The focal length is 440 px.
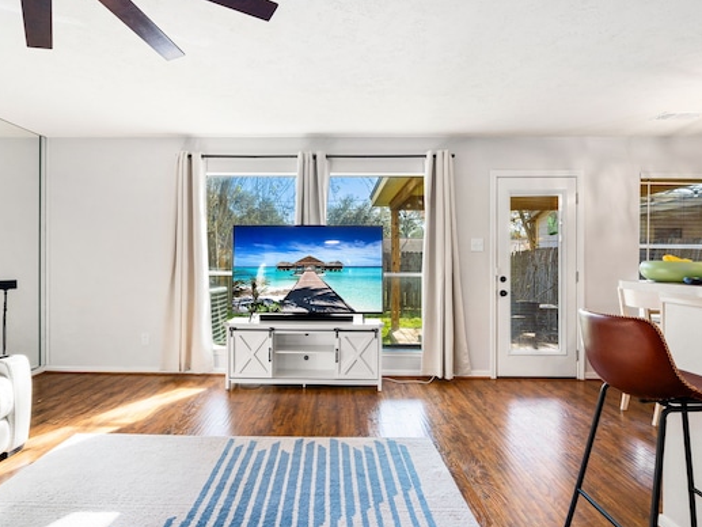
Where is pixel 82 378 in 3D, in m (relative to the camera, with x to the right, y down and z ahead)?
(-2.64, 1.12, 4.18)

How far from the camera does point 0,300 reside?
12.6ft

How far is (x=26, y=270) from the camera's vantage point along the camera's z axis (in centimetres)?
412

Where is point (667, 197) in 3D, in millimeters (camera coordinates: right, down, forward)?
(3170, -665, 4558)

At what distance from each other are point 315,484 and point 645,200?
4.26m

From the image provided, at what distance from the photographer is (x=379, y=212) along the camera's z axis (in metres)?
4.56

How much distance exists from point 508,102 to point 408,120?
836mm

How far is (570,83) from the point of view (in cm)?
309

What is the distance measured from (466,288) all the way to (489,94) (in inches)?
75.3

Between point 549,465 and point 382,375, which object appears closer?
point 549,465

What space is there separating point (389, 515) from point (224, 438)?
4.23 ft

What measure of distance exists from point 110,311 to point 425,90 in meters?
3.68

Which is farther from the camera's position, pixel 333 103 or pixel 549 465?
pixel 333 103

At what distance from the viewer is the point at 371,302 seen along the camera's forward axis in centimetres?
413

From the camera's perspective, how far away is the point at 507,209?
14.7ft

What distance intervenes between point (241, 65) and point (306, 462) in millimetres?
2451

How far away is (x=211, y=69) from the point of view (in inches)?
111

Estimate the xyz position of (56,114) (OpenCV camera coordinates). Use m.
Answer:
(-2.54, -1.28, 3.64)

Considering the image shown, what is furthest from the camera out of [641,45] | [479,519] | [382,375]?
[382,375]

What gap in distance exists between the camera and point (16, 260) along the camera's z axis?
4004 millimetres

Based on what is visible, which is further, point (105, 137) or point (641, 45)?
point (105, 137)

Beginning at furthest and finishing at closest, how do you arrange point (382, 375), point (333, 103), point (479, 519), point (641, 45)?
1. point (382, 375)
2. point (333, 103)
3. point (641, 45)
4. point (479, 519)

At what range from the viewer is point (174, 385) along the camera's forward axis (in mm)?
3995
